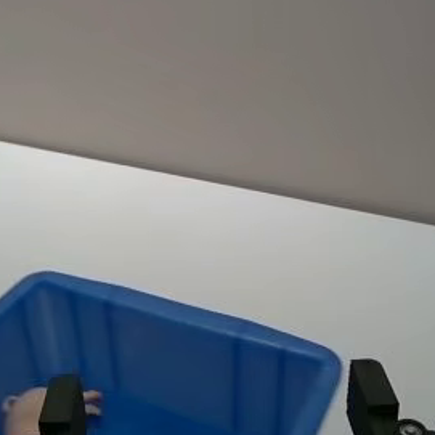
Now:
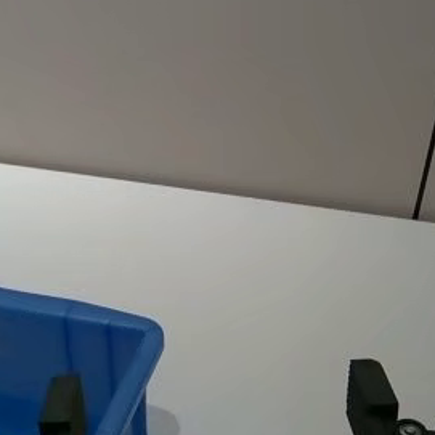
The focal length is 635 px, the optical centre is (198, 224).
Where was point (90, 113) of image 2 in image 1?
[249, 126]
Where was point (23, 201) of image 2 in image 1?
[177, 212]
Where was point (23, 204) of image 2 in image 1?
[177, 215]
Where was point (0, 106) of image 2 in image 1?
[160, 116]
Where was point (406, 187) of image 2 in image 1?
out of view
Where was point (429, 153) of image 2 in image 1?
out of view
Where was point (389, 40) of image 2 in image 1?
out of view
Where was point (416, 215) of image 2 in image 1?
out of view
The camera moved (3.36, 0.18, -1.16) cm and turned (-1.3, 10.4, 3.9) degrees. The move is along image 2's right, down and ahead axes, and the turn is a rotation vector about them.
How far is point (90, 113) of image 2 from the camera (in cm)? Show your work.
Same point in image 1: (249, 126)
Lens distortion: small
Corrected for the turn = (249, 126) rotated by (1.3, -10.4, -3.9) degrees = (126, 112)
Disparity in x = 126 − 90 = 36 px
Pixels from centre = 126 − 198 = -72 px
Depth = (focal length × move right − pixels from centre × move ahead) ÷ disparity = (635 × 3.36 − (-72) × (-1.16)) ÷ 36 = (2133.6 − 83.52) ÷ 36 = 2050.08 ÷ 36 = 56.9 cm
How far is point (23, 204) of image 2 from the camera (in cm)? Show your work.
Same point in image 1: (177, 215)
Lens distortion: small
Corrected for the turn = (177, 215) rotated by (1.3, -10.4, -3.9) degrees = (59, 206)
Disparity in x = 59 − 23 = 36 px
Pixels from centre = 59 − 198 = -139 px
Depth = (focal length × move right − pixels from centre × move ahead) ÷ disparity = (635 × 3.36 − (-139) × (-1.16)) ÷ 36 = (2133.6 − 161.24) ÷ 36 = 1972.36 ÷ 36 = 54.8 cm
